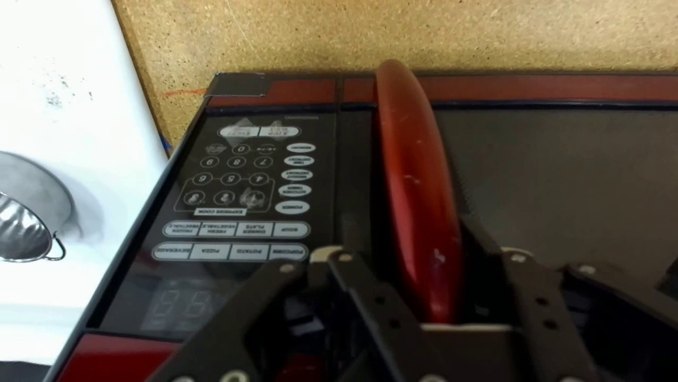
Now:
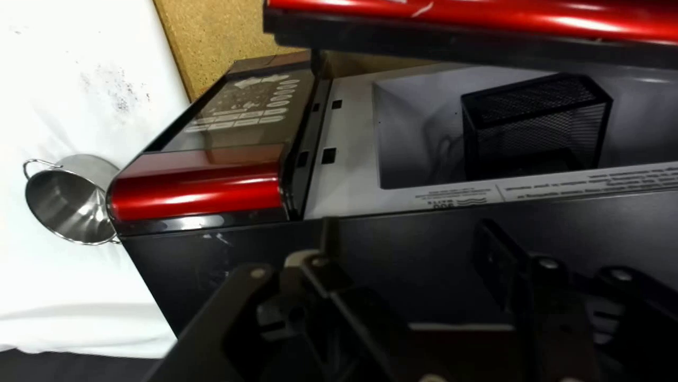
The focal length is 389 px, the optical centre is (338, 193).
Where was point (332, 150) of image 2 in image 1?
hidden
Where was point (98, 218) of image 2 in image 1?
[25, 224]
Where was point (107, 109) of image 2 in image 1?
[33, 103]
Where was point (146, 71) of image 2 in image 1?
[90, 63]
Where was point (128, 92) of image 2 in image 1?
[63, 85]
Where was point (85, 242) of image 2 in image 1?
[7, 258]
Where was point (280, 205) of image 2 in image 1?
out of view
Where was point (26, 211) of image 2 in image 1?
out of view
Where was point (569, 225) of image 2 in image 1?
out of view
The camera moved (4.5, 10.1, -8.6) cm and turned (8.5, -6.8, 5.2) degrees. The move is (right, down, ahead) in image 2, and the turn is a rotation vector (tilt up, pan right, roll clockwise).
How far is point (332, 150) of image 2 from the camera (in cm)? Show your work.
Same point in image 1: hidden, so can't triangulate
Depth by eye ~ 26.3 cm
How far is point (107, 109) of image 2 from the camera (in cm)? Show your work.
Same point in image 1: (33, 103)
Lens distortion: small
With the camera's turn undone = (33, 103) rotated by (-8.5, 6.8, -5.2) degrees = (102, 190)
Shift in y = 190 - 109 = 81 px
Pixels from centre = 190 - 193 = -3 px
Depth = (focal length * move down - pixels from centre * move ahead) / shift = (389 * 10.1 - (-3) * (-8.6)) / 81 = (3928.9 - 25.8) / 81 = 3903.1 / 81 = 48.2 cm
